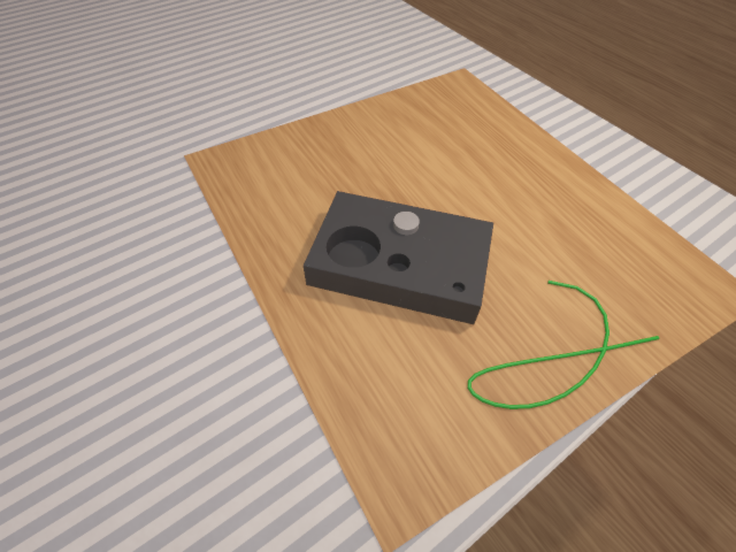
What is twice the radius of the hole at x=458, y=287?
About 1.0 cm
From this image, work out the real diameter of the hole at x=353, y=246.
About 4.7 cm
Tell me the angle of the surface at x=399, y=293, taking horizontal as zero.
About 89 deg
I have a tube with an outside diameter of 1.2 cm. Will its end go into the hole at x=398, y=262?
Yes
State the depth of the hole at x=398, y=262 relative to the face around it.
About 1.3 cm
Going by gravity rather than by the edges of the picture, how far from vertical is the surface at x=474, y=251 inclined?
About 90 deg
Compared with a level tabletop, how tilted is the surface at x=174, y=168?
About 0 deg
